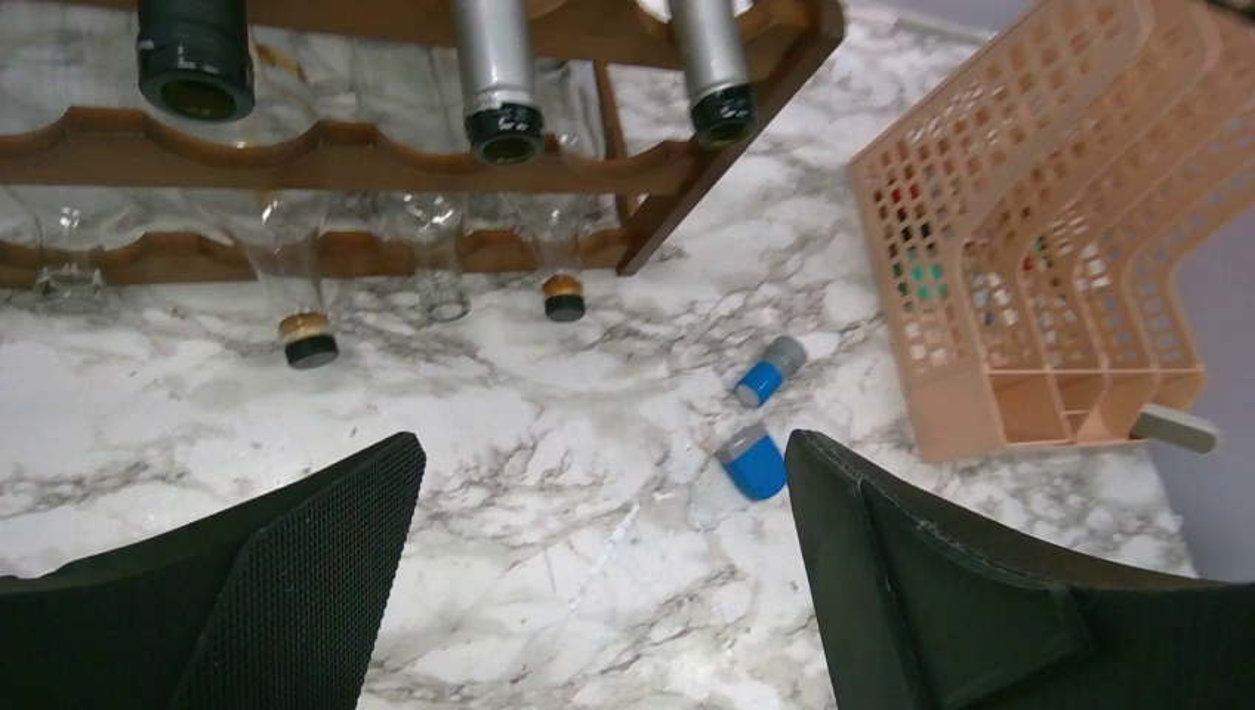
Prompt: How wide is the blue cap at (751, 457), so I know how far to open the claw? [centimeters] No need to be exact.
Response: Side to side, the width of the blue cap at (751, 457) is about 4 cm.

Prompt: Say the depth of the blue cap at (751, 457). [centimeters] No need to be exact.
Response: The z-distance from the camera to the blue cap at (751, 457) is 49 cm.

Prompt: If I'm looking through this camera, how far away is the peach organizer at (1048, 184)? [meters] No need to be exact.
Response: The estimated depth of the peach organizer at (1048, 184) from the camera is 0.56 m.

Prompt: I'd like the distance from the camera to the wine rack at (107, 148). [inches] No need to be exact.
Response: The camera is separated from the wine rack at (107, 148) by 11 in.

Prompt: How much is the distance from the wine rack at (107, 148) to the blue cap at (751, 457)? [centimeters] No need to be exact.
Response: The distance from the wine rack at (107, 148) to the blue cap at (751, 457) is 42 cm.

